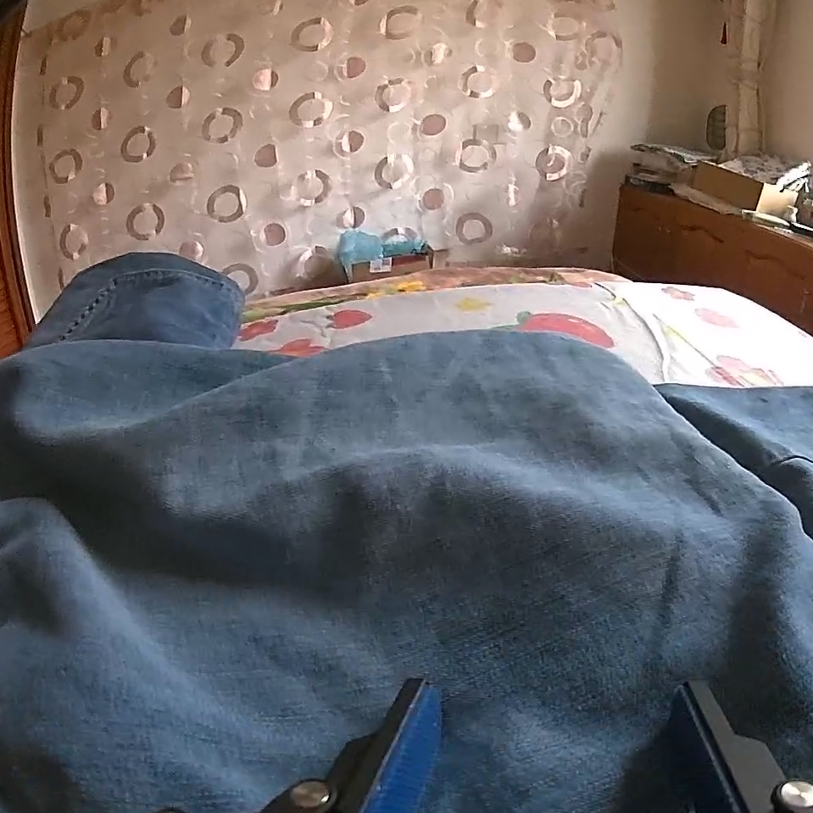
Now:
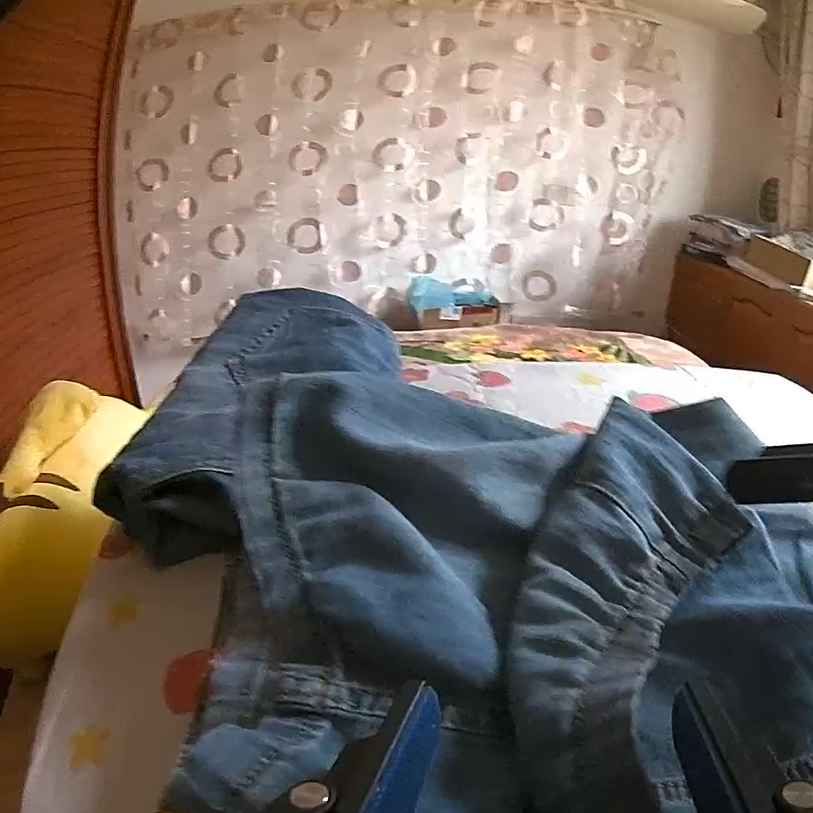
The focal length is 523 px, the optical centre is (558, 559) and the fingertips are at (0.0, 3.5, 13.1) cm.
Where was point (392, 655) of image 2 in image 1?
[11, 771]
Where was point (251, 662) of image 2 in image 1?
out of view
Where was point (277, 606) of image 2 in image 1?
out of view
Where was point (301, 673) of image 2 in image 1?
out of view
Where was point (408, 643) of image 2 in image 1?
[21, 754]
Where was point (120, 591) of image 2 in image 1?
out of view
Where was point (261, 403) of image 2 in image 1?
out of view
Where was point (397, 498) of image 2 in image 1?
[76, 507]
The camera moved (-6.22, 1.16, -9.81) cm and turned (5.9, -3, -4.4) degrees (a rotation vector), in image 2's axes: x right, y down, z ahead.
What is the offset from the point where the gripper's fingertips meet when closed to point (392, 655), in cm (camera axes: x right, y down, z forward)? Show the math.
In image 1: (11, 771)
Lens distortion: too large to triangulate
Depth by eye ~ 15.2 cm
Right of the camera ~ -5.1 cm
Down from the camera ~ 2.9 cm
Offset = (right, down, depth) - fingertips = (-5.1, 2.9, 15.2) - (0.0, 3.5, 13.1) = (-5.1, -0.6, 2.1) cm
Between the fingers? no
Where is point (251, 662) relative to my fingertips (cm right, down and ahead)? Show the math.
In image 1: out of view, so can't triangulate
Depth by eye ~ 14.7 cm
Right of the camera ~ -10.0 cm
Down from the camera ~ 3.4 cm
Offset = (right, down, depth) - fingertips = (-10.0, 3.4, 14.7) - (0.0, 3.5, 13.1) = (-10.0, -0.1, 1.6) cm
Between the fingers? no
